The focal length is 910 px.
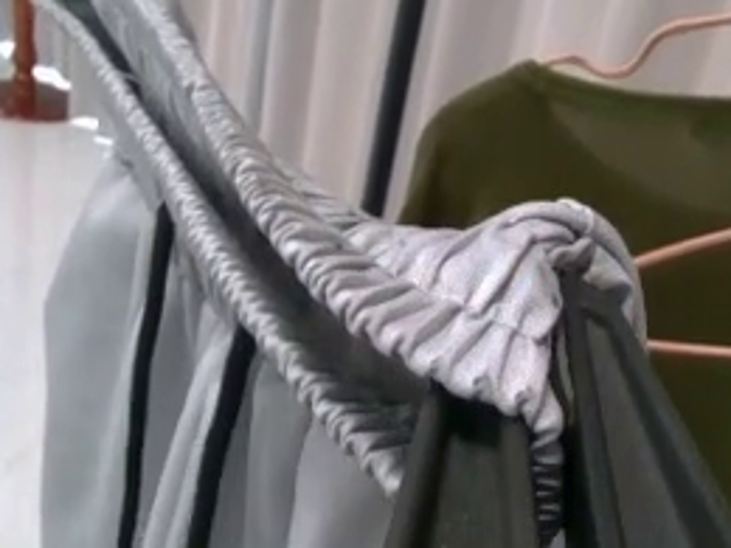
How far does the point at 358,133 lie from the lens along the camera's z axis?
72.51 inches

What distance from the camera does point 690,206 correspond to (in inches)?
18.57

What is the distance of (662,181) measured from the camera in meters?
0.473

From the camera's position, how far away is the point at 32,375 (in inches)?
73.84

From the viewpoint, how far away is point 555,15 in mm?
1390

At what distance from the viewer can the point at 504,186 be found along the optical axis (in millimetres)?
490

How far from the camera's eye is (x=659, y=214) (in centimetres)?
47.5

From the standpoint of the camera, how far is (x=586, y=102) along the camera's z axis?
0.472 m
